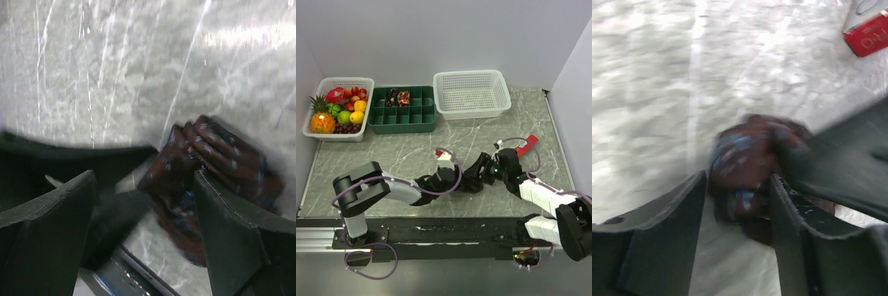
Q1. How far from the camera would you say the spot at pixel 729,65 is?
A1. 7.3 in

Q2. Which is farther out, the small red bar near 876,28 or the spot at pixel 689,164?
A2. the small red bar near 876,28

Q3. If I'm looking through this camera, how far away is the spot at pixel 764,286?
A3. 7.1 in

